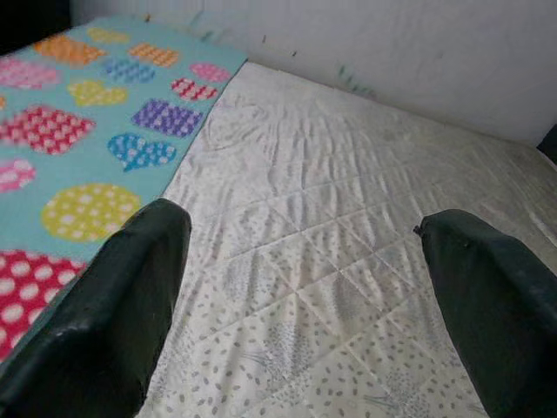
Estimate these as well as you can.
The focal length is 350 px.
What's the distance from my viewpoint to point 533,158? A rough figure will do.

approx. 129 centimetres

Length of the straight line joining the bare mattress at 305,262 and point 533,158? A rough figure will do.

approx. 117 centimetres

Estimate how far from the lens the bare mattress at 305,262 is. A rough figure will do.

approx. 58 centimetres

